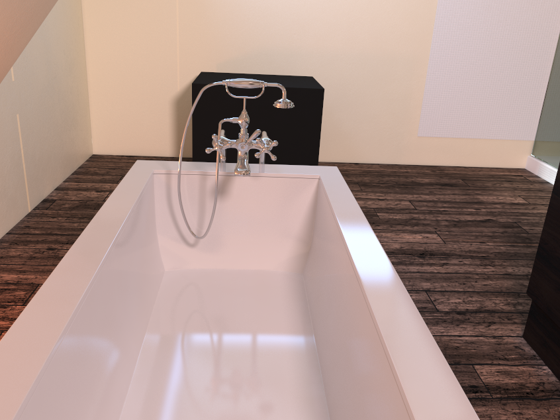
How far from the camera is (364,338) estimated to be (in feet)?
4.20

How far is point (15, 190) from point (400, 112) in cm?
318

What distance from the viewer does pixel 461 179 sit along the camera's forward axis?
489cm

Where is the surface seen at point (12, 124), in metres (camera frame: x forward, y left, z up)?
(3.35, 1.52, 0.49)

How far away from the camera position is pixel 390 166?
5188mm

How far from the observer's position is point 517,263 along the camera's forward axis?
321 cm

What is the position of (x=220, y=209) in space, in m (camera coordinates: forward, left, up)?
(2.24, 0.23, 0.00)

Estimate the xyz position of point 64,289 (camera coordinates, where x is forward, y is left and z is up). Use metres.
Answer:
(1.25, 0.46, -0.17)

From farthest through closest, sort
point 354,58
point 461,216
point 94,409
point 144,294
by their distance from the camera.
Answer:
point 354,58
point 461,216
point 144,294
point 94,409

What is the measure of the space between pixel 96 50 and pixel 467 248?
3323mm

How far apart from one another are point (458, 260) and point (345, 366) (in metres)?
1.95

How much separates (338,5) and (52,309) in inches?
165

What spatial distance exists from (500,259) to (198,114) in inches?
82.7

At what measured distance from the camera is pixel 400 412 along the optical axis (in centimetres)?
97

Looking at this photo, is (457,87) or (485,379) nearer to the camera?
(485,379)

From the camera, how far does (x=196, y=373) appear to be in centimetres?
161

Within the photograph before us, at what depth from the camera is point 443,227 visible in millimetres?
3711

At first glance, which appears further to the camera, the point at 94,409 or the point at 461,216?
the point at 461,216

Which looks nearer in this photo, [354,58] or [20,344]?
[20,344]

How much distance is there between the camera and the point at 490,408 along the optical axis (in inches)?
78.6

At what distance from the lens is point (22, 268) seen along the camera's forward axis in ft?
9.38

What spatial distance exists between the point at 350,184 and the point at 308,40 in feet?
4.19

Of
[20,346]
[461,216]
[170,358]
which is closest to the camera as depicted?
[20,346]
